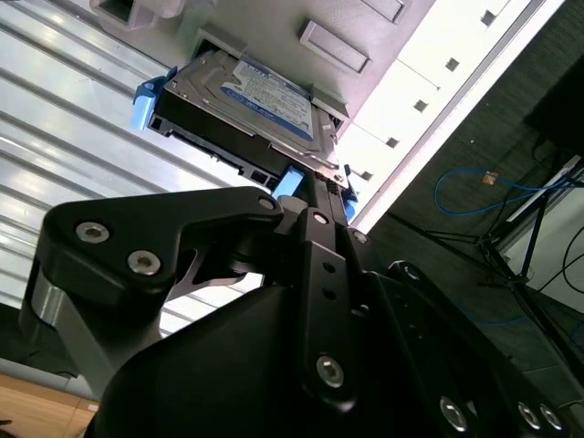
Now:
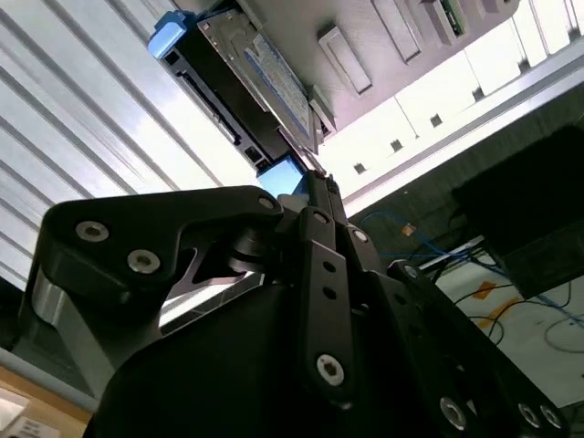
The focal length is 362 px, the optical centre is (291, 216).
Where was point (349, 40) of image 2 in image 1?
[329, 27]
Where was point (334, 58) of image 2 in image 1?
[321, 50]
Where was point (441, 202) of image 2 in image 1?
[515, 136]
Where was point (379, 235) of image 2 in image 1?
[459, 194]
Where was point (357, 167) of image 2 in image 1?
[389, 142]
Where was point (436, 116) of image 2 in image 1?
[451, 60]
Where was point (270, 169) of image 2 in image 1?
[279, 184]
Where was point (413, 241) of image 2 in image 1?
[500, 187]
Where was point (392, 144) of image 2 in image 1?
[416, 106]
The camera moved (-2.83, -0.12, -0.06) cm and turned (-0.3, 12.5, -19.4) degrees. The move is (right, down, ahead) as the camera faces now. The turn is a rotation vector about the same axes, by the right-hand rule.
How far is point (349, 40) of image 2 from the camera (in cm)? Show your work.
In image 1: (329, 27)
Lens distortion: small
Without the rotation = (329, 27) rotated by (0.3, -12.5, 19.4) degrees = (311, 38)
Shift in x = 311 - 349 = -38 px
Pixels from centre = 311 - 291 = 20 px
Depth = (focal length * move right - pixels from centre * move ahead) / shift = (362 * (-2.83) - 20 * (-0.06)) / (-38) = (-1024.46 - (-1.2)) / (-38) = -1023.26 / (-38) = 26.9 cm
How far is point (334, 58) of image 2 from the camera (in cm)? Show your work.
In image 1: (321, 50)
Lens distortion: small
Without the rotation = (321, 50) rotated by (0.3, -12.5, 19.4) degrees = (297, 56)
Shift in x = 297 - 334 = -37 px
Pixels from centre = 297 - 291 = 6 px
Depth = (focal length * move right - pixels from centre * move ahead) / shift = (362 * (-2.83) - 6 * (-0.06)) / (-37) = (-1024.46 - (-0.36)) / (-37) = -1024.1 / (-37) = 27.7 cm
